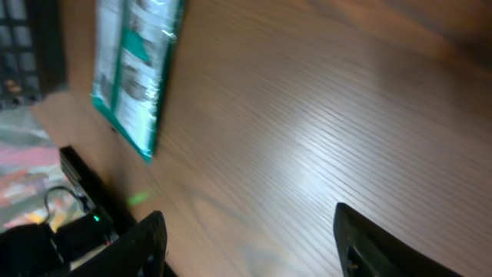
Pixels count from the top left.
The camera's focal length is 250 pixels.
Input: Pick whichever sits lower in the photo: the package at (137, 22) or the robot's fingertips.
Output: The robot's fingertips
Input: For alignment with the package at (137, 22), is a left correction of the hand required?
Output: Yep
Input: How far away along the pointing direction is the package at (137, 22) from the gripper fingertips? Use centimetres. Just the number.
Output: 18.4
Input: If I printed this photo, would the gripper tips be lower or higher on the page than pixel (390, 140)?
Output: Lower
